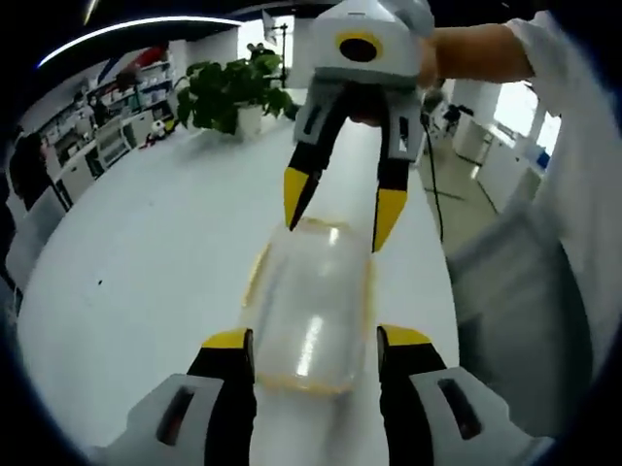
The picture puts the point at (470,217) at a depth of 167 cm.
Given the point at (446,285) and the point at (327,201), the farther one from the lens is the point at (327,201).
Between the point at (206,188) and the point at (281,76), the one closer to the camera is the point at (206,188).
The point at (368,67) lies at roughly 10 cm from the camera.
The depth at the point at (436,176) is 214 cm.
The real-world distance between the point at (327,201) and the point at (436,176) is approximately 237 cm.
